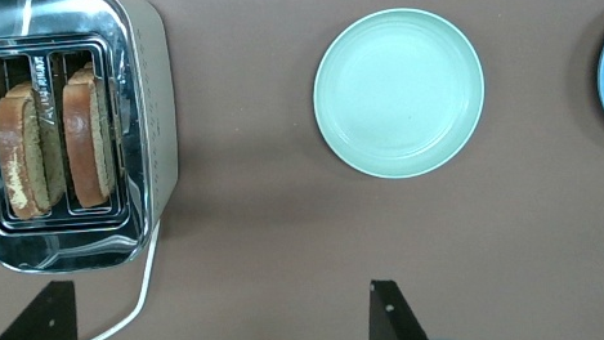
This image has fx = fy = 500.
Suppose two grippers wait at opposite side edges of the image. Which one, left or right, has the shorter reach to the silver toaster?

left

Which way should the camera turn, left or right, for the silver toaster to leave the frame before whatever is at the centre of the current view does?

right

